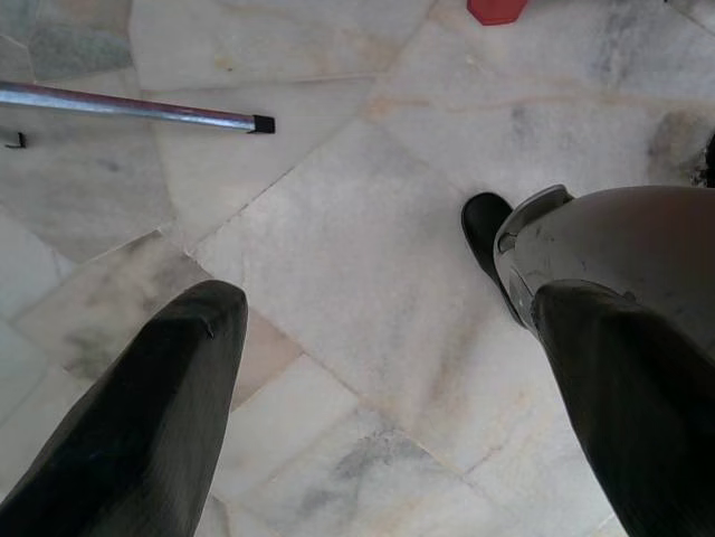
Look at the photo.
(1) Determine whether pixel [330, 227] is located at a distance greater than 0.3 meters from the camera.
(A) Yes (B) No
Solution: (A) Yes
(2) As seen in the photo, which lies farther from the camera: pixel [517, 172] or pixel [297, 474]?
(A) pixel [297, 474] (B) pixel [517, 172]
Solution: (A) pixel [297, 474]
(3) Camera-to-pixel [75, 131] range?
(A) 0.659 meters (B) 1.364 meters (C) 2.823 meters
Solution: (A) 0.659 meters
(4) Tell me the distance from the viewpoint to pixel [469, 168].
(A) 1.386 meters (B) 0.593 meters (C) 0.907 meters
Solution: (B) 0.593 meters
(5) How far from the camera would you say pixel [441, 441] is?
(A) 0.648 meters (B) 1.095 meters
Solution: (A) 0.648 meters
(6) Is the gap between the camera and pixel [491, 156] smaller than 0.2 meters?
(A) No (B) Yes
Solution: (A) No
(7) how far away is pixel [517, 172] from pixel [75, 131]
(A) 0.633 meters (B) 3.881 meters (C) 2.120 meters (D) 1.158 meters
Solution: (A) 0.633 meters
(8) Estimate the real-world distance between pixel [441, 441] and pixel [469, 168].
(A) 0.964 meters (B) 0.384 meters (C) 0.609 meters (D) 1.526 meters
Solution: (B) 0.384 meters
